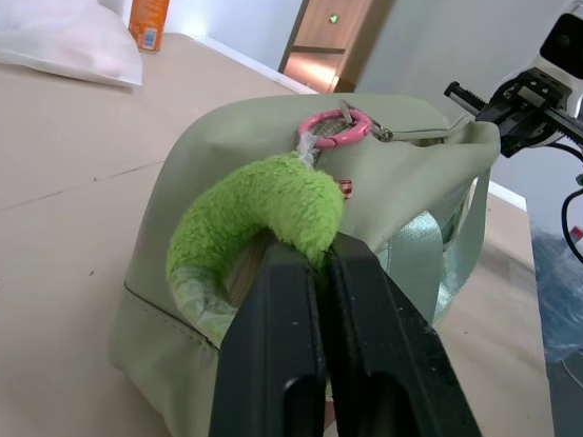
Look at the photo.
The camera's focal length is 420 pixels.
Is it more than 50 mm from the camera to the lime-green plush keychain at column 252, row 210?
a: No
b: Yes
b: Yes
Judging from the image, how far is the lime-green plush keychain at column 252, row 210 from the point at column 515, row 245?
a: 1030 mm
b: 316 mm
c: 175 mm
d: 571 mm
d: 571 mm
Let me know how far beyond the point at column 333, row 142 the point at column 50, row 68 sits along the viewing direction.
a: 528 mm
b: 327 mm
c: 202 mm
b: 327 mm
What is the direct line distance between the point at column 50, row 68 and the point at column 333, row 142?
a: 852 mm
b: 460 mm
b: 460 mm
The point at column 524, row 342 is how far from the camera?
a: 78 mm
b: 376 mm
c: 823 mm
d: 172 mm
b: 376 mm
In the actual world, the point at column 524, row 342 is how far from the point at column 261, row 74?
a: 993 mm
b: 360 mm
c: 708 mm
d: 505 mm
c: 708 mm
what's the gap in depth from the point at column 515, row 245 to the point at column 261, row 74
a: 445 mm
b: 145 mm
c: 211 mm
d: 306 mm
d: 306 mm
